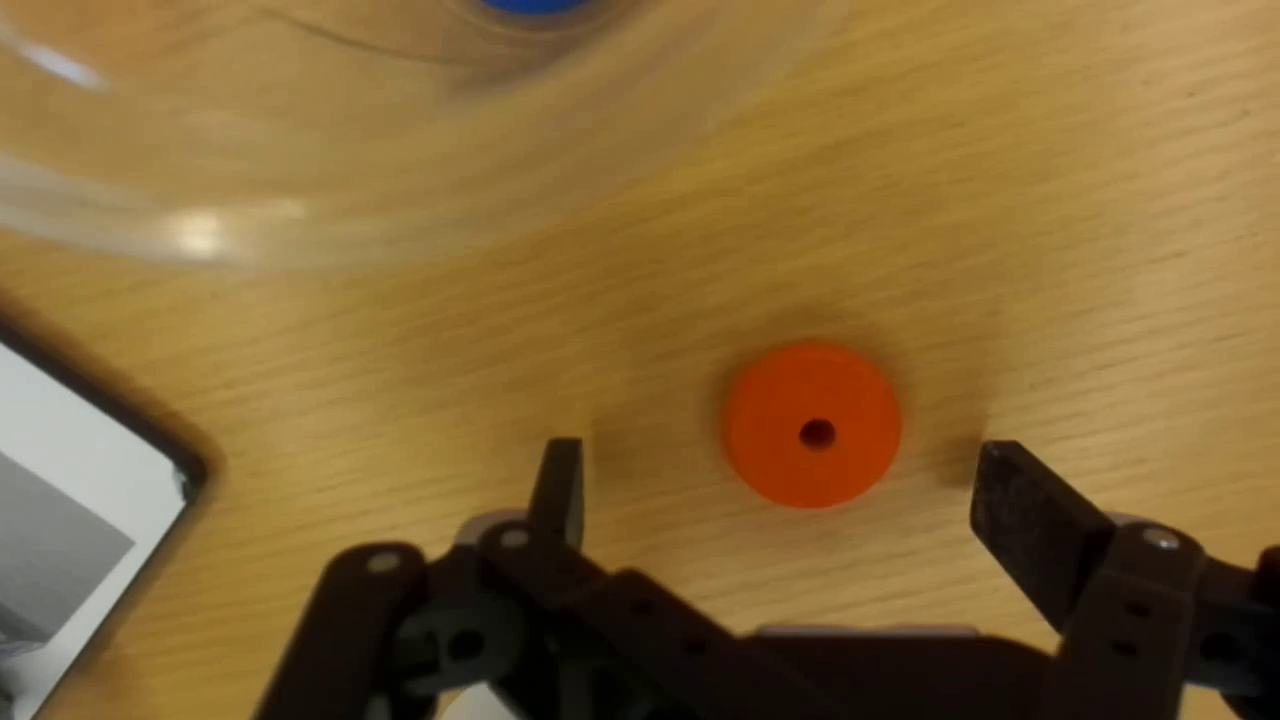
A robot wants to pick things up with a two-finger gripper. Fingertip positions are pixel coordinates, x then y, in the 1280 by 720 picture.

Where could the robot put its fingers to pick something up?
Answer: [[683, 468], [941, 369]]

